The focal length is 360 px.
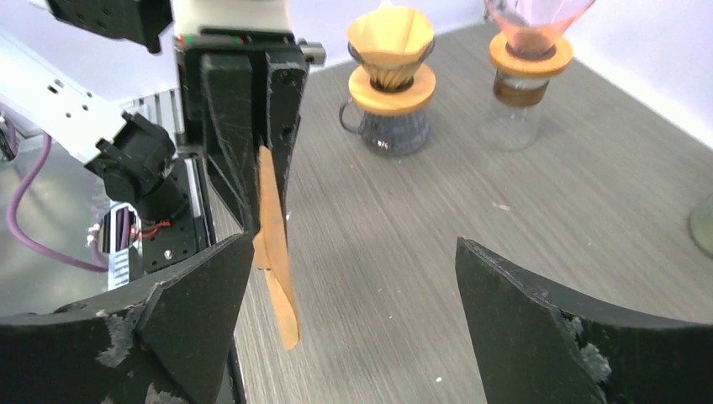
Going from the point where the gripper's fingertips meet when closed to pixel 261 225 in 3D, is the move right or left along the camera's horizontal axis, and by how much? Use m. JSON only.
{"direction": "left", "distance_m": 0.051}

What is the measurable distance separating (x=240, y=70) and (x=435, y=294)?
335 mm

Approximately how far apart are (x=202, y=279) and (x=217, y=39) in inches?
5.06

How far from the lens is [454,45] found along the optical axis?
73.5cm

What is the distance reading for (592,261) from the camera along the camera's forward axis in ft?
1.416

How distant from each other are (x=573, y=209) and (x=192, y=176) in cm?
54.7

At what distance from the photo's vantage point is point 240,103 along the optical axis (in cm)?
18.7

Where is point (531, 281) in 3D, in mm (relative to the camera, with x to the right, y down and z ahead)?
(46, 21, 96)

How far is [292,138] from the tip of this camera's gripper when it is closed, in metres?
0.089

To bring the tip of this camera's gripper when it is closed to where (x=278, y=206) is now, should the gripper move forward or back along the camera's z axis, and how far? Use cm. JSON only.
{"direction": "forward", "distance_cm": 6.1}

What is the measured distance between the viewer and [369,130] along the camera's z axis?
552 millimetres

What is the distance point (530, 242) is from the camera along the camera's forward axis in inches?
17.86

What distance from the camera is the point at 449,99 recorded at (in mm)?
634

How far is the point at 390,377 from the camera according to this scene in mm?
373

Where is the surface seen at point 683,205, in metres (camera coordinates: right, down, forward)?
(0.422, 0.003, 0.468)

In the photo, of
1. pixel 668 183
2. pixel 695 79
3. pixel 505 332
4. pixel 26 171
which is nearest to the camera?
pixel 505 332

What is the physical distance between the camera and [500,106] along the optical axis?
1.692ft

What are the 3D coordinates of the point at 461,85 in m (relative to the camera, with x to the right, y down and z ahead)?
(0.185, -0.213, 0.655)

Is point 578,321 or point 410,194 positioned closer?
point 578,321

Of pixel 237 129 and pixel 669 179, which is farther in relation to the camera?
pixel 669 179

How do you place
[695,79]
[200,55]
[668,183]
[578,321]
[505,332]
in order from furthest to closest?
[695,79] > [668,183] > [200,55] > [505,332] > [578,321]

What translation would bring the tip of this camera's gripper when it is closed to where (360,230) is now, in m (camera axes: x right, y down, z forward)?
(0.005, 0.019, 0.336)

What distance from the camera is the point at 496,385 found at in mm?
106

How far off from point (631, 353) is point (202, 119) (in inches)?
8.47

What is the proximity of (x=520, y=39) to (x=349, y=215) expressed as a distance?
30.8 centimetres

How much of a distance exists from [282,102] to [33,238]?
54.7 centimetres
